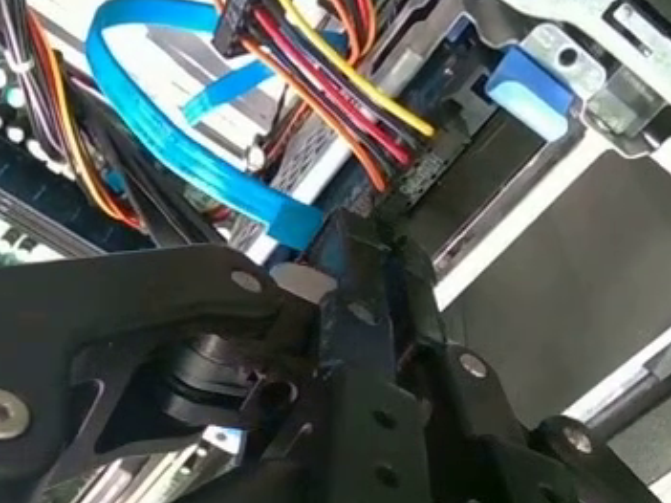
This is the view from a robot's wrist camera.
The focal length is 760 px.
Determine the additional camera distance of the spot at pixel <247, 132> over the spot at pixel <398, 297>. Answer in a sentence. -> It's 0.182 meters farther away.
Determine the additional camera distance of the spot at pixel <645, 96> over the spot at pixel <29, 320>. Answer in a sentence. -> It's 0.071 meters farther away.
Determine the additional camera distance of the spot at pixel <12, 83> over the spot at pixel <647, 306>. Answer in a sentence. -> It's 0.112 meters farther away.
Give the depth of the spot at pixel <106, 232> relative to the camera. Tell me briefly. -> Roughly 0.310 meters from the viewpoint.
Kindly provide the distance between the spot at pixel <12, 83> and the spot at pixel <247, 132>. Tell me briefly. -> Estimated: 0.094 meters.
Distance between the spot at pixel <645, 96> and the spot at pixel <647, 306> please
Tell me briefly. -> 0.057 meters
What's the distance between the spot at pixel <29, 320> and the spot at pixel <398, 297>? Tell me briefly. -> 0.073 meters or so.
